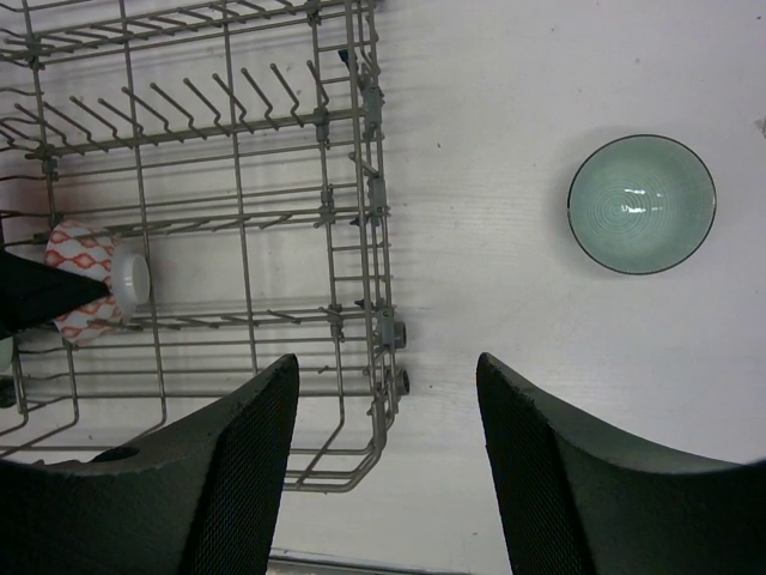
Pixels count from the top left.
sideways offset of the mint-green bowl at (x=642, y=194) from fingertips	right by 222 millimeters
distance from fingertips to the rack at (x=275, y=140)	386 millimeters
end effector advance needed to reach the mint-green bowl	252 millimeters
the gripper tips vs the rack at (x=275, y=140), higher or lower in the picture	lower
